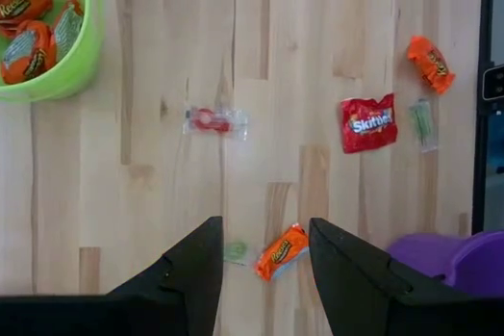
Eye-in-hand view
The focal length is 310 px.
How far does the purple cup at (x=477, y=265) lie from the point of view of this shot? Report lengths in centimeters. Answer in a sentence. Looking through the camera, the purple cup at (x=477, y=265) is about 38.0 cm away.
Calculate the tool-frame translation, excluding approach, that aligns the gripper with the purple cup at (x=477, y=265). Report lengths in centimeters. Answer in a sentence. To line the gripper up with the purple cup at (x=477, y=265) in its own frame, it should move 28.3 cm right and 17.7 cm down.
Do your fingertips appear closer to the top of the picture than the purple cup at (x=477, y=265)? Yes.
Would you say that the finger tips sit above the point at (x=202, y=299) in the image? Yes.
